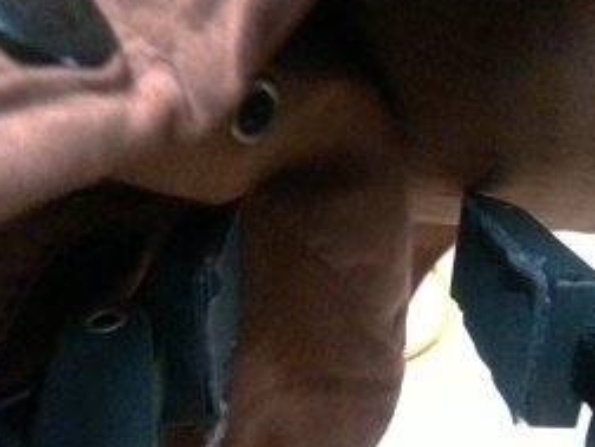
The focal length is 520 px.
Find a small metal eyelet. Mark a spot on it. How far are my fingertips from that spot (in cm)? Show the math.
Where the fingertips would meet: pixel (339, 240), depth ≈ 11.2 cm
Small metal eyelet: pixel (256, 112), depth ≈ 8.9 cm
Ahead = object depth − fingertip depth = 8.9 − 11.2 = -2.3 cm
Right of the fingertips ≈ -1.6 cm
Down from the fingertips ≈ -2.3 cm
Distance = √(ahead² + right² + down²) = √((-2.3)² + (-1.6)² + (-2.3)²) = 3.6 cm
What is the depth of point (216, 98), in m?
0.080
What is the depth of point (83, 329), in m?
0.067
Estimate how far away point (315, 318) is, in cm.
12.8
